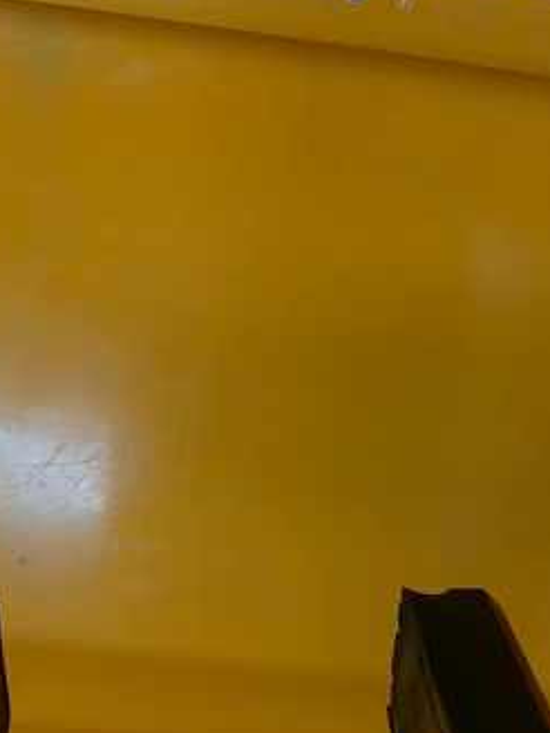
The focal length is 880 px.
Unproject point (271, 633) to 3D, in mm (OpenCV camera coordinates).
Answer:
(-2, 91, 329)

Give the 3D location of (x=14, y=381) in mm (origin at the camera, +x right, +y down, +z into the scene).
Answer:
(-80, 4, 269)

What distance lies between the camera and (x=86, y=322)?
261mm

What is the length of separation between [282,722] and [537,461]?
140 mm

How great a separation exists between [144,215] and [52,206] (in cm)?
2.6

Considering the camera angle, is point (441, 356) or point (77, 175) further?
point (441, 356)

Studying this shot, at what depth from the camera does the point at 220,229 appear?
24.8cm

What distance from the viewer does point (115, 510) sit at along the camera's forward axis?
29.7 cm

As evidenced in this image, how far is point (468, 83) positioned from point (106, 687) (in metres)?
0.24

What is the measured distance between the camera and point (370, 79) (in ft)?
0.75

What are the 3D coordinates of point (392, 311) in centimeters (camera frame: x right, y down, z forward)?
(3.5, -1.7, 26.6)

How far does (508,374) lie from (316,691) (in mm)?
143

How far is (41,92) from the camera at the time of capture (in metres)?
0.22

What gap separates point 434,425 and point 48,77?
159 mm

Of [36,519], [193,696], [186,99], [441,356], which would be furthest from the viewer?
[193,696]

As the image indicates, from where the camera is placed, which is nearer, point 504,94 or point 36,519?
point 504,94

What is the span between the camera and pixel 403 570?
1.042 ft

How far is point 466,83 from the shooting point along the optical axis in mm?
232

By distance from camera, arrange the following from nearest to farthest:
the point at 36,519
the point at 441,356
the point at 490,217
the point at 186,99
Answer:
the point at 186,99
the point at 490,217
the point at 441,356
the point at 36,519

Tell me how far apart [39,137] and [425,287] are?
120 millimetres

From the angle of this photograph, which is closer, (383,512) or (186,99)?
(186,99)

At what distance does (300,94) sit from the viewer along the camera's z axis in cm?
23.0

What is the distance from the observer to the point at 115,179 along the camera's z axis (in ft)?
0.78
